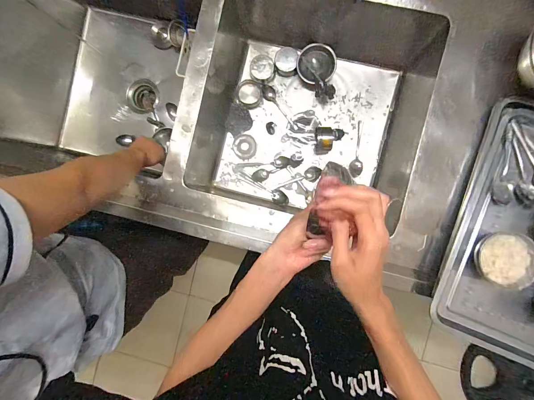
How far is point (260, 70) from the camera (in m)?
0.88
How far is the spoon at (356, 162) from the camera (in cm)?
89.4
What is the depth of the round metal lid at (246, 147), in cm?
93.2
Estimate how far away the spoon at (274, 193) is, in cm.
93.6
